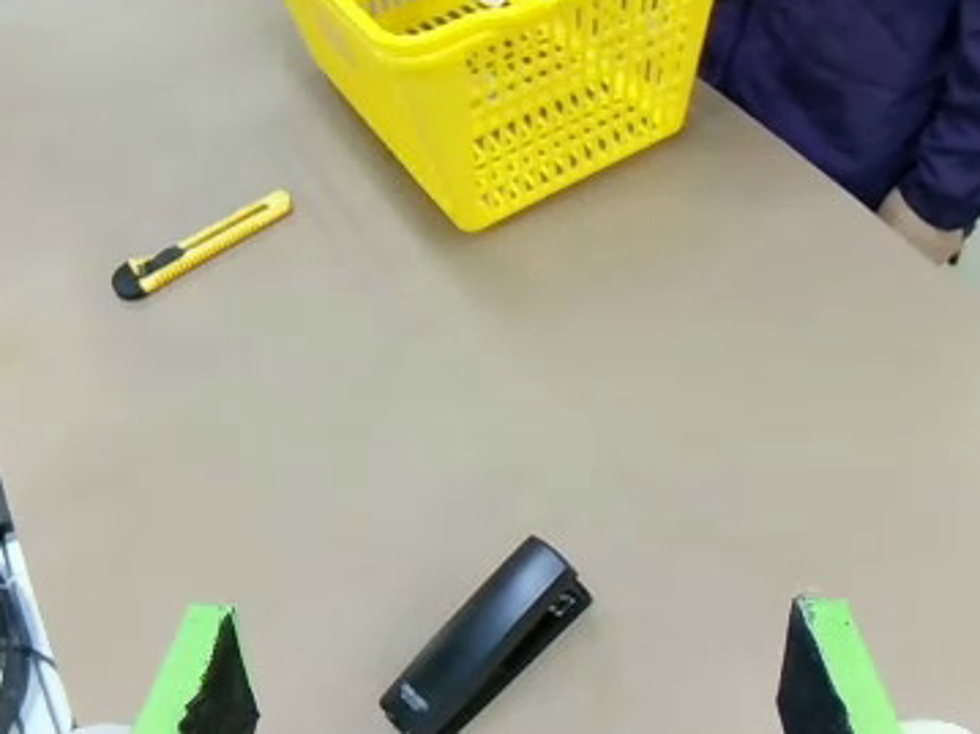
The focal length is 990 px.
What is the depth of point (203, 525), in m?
0.56
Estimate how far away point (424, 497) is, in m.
0.55
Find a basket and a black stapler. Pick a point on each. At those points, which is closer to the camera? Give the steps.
Basket: pixel (511, 102), depth ≈ 58.8 cm
Black stapler: pixel (536, 593), depth ≈ 45.5 cm
Compare the depths: 45.5 < 58.8
Answer: black stapler
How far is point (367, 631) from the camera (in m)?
0.50
